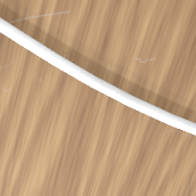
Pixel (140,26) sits 21.1 centimeters from the camera.
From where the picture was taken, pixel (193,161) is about 23.3 centimeters away.
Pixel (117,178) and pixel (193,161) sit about 3.7 centimeters from each other.
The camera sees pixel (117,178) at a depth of 24.1 centimeters.
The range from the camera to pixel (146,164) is 23.6 centimeters.
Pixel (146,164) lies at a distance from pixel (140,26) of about 6.8 centimeters.
